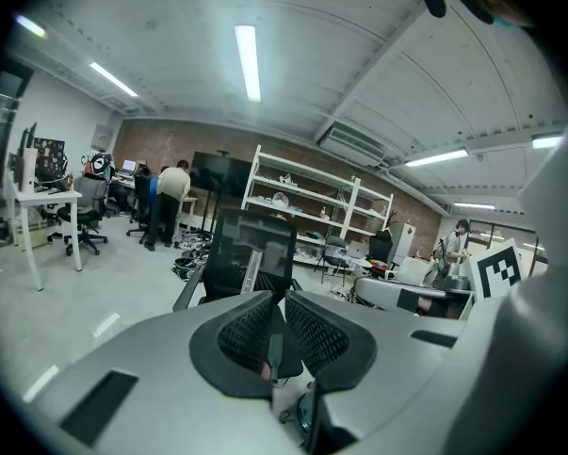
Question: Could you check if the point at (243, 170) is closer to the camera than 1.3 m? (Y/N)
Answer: N.

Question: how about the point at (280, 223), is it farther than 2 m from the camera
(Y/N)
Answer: N.

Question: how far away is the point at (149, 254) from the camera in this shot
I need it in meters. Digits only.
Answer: 1.58

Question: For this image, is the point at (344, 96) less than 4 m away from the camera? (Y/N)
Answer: Y.

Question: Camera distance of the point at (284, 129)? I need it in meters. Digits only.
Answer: 3.06

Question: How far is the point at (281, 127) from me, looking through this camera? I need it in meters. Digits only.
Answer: 3.04

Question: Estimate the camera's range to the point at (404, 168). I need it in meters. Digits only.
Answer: 3.08

